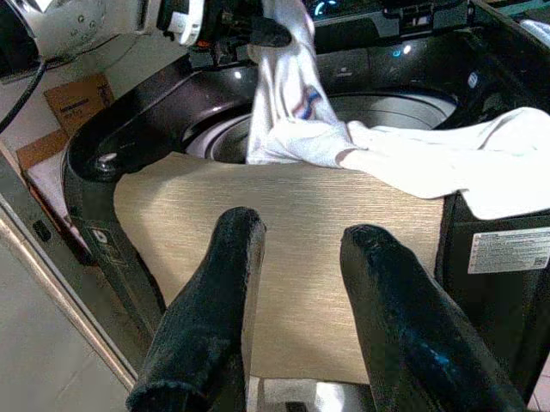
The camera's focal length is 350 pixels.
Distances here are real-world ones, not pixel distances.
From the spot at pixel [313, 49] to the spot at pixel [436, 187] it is 22.8 centimeters.
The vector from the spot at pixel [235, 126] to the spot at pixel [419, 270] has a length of 67.3 centimeters.
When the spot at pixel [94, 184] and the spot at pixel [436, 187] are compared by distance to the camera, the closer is the spot at pixel [436, 187].
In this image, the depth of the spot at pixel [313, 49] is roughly 41.1 centimeters.
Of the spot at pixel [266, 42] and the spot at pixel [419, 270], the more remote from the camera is the spot at pixel [266, 42].
